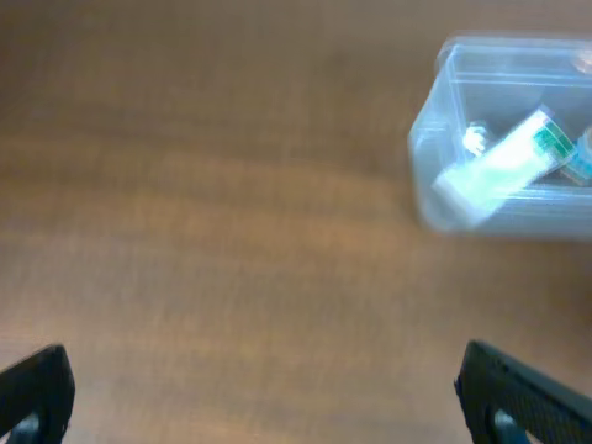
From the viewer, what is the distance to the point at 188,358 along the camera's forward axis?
0.300 metres

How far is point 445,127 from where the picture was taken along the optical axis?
306mm

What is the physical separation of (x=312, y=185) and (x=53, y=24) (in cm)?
32.3

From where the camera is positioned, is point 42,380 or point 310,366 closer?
point 42,380

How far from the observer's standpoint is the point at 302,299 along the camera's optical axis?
328 millimetres

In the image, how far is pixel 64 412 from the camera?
0.088 meters

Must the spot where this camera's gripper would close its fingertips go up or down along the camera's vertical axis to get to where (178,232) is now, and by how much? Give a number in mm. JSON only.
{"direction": "up", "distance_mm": 25}

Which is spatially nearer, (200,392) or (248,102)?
(200,392)

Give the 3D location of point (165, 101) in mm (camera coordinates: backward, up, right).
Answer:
(-381, 117, -127)

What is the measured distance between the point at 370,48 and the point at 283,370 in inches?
13.31

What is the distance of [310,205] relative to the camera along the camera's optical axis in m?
0.358

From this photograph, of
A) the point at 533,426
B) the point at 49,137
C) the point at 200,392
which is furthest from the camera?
the point at 49,137

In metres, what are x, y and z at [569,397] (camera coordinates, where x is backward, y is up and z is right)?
(-0.069, -0.029, 0.046)

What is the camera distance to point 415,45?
44.3 centimetres

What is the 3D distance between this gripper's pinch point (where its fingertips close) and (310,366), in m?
0.228

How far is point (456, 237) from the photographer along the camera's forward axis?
1.193 feet

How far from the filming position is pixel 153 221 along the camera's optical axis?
336 mm

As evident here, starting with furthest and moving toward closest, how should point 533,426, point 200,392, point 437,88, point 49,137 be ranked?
point 49,137 → point 437,88 → point 200,392 → point 533,426

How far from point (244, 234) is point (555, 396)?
286mm

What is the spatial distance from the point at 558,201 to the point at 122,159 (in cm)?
35.2

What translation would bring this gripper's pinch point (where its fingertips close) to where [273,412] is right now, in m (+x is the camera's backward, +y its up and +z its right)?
(-0.199, -0.107, -0.010)

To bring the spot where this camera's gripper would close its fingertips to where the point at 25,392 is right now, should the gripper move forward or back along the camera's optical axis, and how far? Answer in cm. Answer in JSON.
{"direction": "back", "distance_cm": 2.2}

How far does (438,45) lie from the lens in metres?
0.447

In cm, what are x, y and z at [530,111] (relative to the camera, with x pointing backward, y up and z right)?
(-40.2, 10.7, 22.8)

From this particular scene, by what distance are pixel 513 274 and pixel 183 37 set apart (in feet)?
1.289

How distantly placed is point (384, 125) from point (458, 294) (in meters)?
0.172
